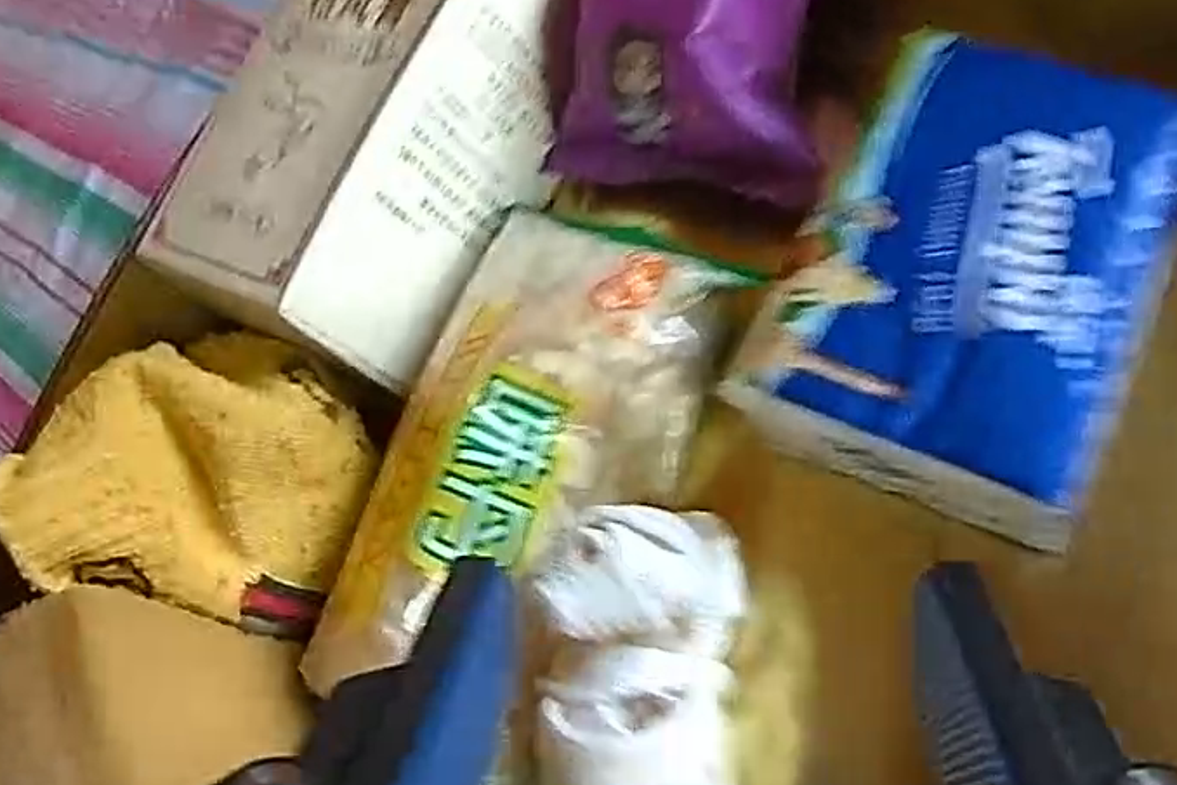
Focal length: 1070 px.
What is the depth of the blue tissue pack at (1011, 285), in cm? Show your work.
Real size ≈ 5.2 cm
Edges: (819, 214), (1141, 334)
Size in the image = √((1141 − 819)² + (334 − 214)²) = 344 px
Distance from the camera = focal length × real size ÷ size in the image = 1070 × 5.2 ÷ 344 = 16.2 cm
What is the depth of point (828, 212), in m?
0.166
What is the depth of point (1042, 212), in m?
0.154
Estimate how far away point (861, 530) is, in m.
0.177
